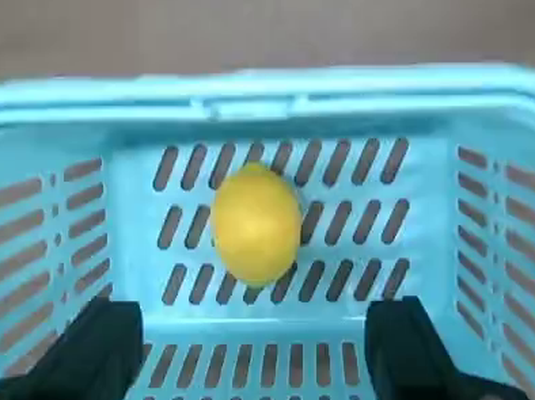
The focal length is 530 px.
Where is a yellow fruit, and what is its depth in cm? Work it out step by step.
Pixel: (254, 209)
Edges: (256, 164), (256, 285)
Apparent size = 285 − 164 = 121 px
Real size ≈ 8.4 cm
Depth = focal length × real size ÷ apparent size = 530 × 8.4 ÷ 121 = 36.8 cm
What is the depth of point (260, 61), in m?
0.40
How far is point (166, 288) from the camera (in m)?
0.42
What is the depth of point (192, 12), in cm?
39.2
